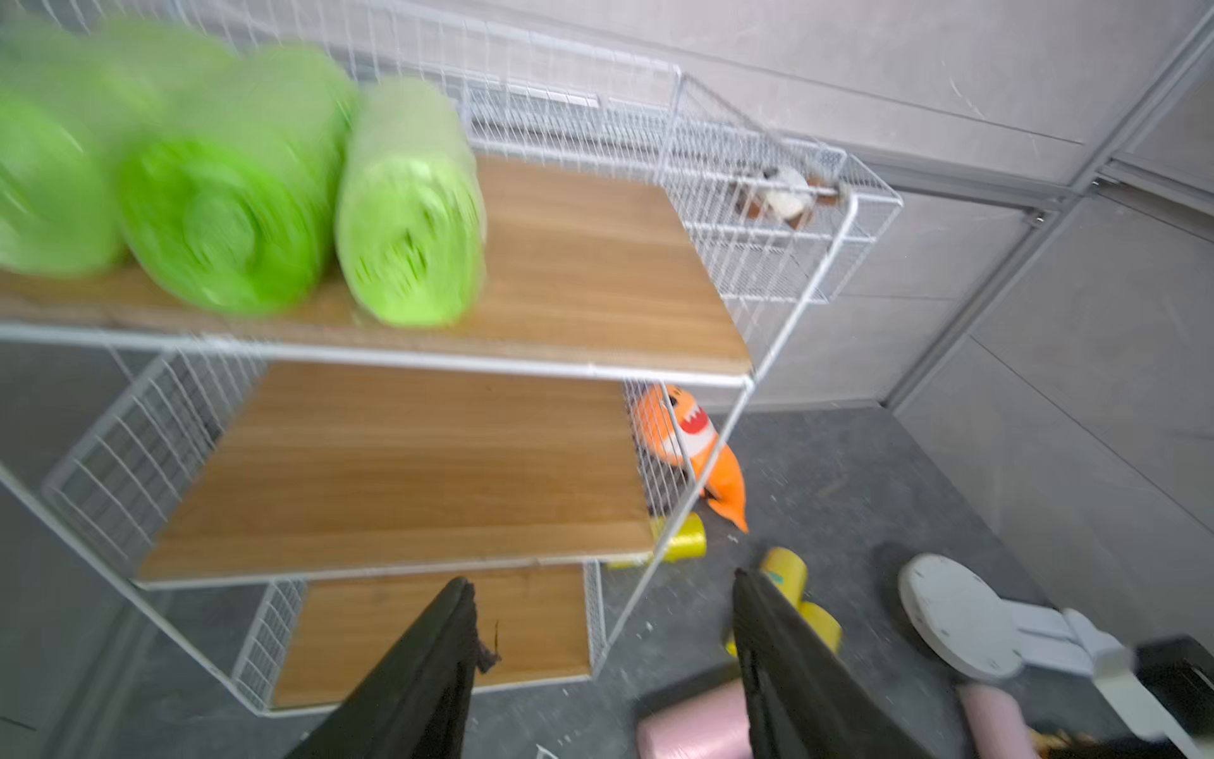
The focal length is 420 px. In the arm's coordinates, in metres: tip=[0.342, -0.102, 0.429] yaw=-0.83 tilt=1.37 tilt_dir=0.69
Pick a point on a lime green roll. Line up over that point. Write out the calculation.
Lime green roll: at (411, 207)
Spot straight below the gripper: below the picture
Error right in the picture ≈ -0.069 m
Error up in the picture ≈ 0.088 m
Picture right, in the arm's axes = (cos(yaw), sin(yaw)) = (cos(-0.83), sin(-0.83)) = (0.675, -0.738)
Picture up, in the arm's axes = (-sin(yaw), cos(yaw)) = (0.738, 0.675)
Move = error right * picture right + error up * picture up = -0.069 * (0.675, -0.738) + 0.088 * (0.738, 0.675) = (0.018, 0.110) m
New position = tip + move = (0.342, -0.102) + (0.018, 0.110) = (0.360, 0.008) m
Distance to move = sqrt(0.018^2 + 0.110^2) = 0.111 m
Lined up before the move (within 0.02 m)? 0.111 >= 0.02, so no
